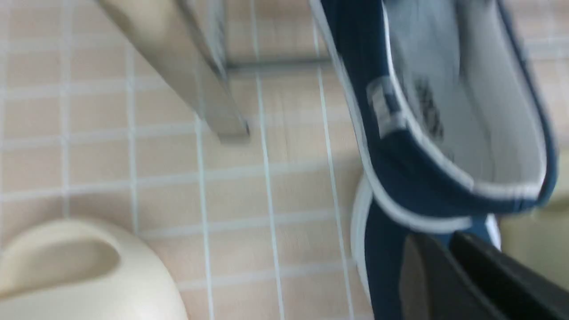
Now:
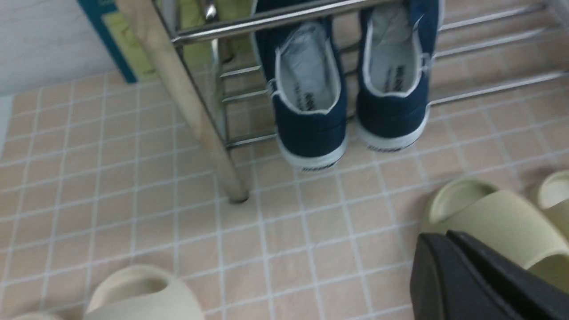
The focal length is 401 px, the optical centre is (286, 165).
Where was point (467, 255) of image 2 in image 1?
on the gripper
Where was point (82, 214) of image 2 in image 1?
out of view
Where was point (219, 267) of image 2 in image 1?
[202, 226]
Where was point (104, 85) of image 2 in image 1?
out of view
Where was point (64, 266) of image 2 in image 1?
out of view
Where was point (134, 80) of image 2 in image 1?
out of view
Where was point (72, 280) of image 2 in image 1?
out of view
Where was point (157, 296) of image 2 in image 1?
[106, 288]
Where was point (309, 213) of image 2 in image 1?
[340, 161]
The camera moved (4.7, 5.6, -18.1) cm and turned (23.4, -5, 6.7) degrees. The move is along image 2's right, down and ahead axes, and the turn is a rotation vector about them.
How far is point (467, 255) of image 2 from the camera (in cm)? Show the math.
In image 1: it moves with the camera, so can't triangulate
Depth ≈ 10.2 cm
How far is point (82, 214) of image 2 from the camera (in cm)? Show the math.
In image 1: out of view, so can't triangulate
Depth ≈ 49.1 cm
